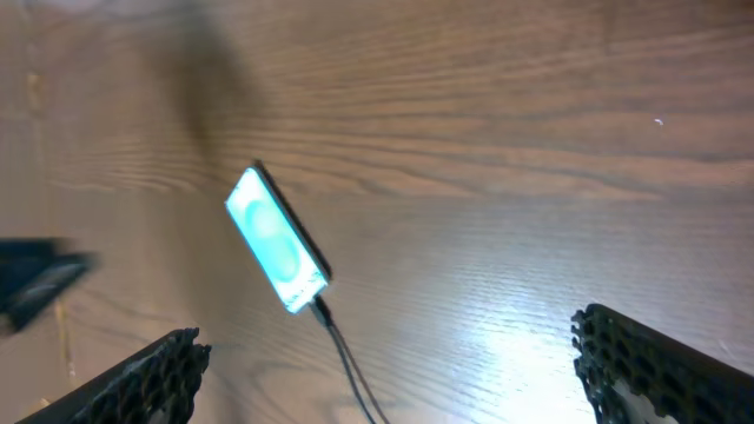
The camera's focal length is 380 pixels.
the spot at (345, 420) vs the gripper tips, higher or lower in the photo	lower
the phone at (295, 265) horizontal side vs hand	left
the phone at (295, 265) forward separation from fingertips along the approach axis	24 centimeters
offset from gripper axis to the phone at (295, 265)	left 8 centimeters, down 13 centimeters
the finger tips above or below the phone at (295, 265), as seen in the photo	below
